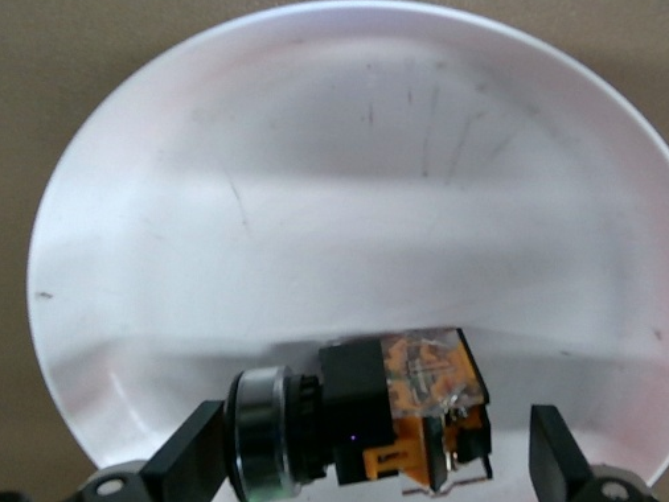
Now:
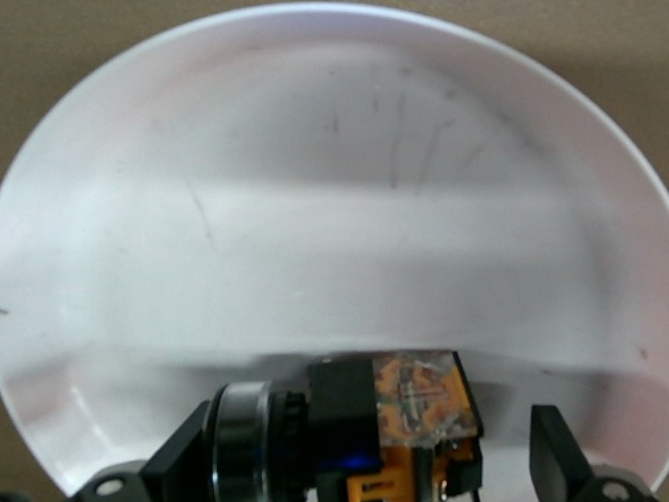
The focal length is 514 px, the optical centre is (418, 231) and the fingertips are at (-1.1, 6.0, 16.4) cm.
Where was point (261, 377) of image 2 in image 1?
[278, 361]
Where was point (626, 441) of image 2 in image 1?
[637, 422]
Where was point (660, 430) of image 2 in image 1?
out of view
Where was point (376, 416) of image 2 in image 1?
[387, 391]
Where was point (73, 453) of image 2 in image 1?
[111, 437]
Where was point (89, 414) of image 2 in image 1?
[125, 398]
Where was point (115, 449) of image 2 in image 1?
[150, 433]
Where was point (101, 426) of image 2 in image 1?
[136, 409]
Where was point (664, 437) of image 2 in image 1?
out of view
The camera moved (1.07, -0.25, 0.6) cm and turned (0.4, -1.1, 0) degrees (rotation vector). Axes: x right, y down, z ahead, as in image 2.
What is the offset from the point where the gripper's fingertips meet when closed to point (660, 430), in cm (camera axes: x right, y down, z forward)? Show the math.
Same point in image 1: out of view, so can't triangulate
Depth by eye ~ 14.4 cm
Right of the camera ~ 6.9 cm
Down from the camera ~ 5.7 cm
Offset = (right, down, depth) - fingertips = (6.9, 5.7, 14.4) - (-1.1, 6.0, 16.4) = (8.0, -0.3, -2.0) cm
Between the fingers? no
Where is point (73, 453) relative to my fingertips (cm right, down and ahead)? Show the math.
Same point in image 1: (111, 437)
Lens distortion: small
Corrected for the turn = (111, 437) rotated by (-0.4, 1.1, 0) degrees = (123, 439)
Shift in x = 123 - 73 = 50 px
Pixels from centre = 123 - 418 = -295 px
Depth = (focal length * move right - pixels from centre * move ahead) / shift = (514 * 1.07 - (-295) * 0.6) / 50 = (549.98 - (-177)) / 50 = 726.98 / 50 = 14.5 cm
Right of the camera ~ -9.9 cm
Down from the camera ~ 6.4 cm
Offset = (right, down, depth) - fingertips = (-9.9, 6.4, 14.5) - (-1.1, 6.0, 16.4) = (-8.8, 0.4, -1.9) cm
Between the fingers? no
